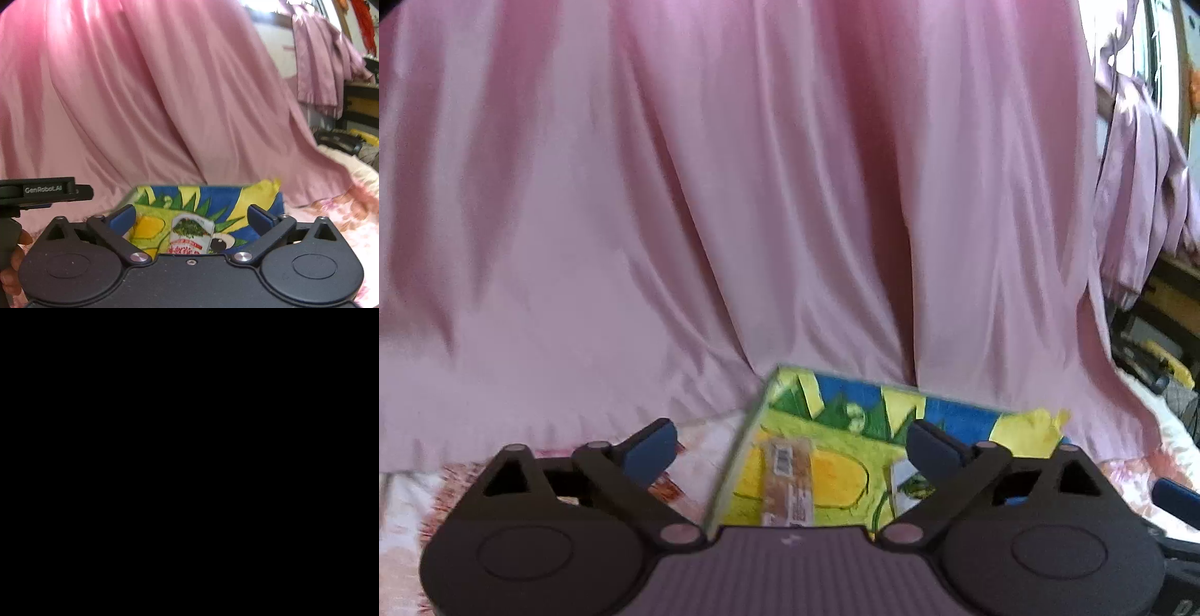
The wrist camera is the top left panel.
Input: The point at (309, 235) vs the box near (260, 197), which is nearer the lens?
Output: the point at (309, 235)
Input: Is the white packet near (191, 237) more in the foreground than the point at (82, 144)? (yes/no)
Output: yes
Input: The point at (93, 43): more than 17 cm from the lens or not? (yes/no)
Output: yes
